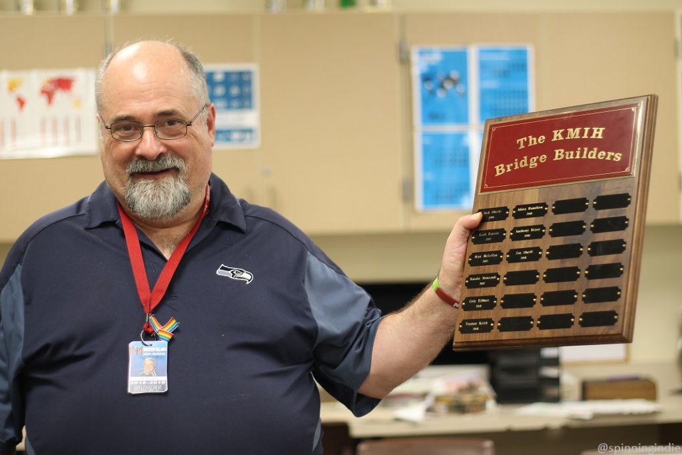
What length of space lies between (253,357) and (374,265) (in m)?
2.33

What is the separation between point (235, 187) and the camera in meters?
3.47

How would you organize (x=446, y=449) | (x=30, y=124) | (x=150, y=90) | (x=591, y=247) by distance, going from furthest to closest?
(x=30, y=124)
(x=446, y=449)
(x=150, y=90)
(x=591, y=247)

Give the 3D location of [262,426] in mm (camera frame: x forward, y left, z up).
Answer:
(1543, 149, -374)

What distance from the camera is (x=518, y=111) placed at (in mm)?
3574

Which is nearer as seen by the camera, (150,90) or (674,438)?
(150,90)

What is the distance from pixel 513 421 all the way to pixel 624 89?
152 cm

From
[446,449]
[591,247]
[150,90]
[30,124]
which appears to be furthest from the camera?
[30,124]

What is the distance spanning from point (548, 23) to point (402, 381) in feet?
7.77

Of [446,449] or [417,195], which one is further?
[417,195]

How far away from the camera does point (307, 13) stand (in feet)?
11.5

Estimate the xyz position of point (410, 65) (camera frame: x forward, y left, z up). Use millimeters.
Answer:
(3539, -301, 700)

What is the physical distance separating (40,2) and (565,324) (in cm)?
319

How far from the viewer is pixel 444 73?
11.6 feet

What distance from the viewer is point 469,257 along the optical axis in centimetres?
148

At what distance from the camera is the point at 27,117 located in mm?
3426

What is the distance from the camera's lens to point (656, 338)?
155 inches

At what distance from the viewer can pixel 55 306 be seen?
156 cm

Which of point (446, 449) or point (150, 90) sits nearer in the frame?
point (150, 90)

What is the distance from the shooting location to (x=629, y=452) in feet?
7.20

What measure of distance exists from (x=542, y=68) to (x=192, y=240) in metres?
2.36

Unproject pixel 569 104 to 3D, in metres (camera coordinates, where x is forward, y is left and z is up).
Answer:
(3.57, -1.00, 0.54)

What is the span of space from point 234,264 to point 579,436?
2.75m
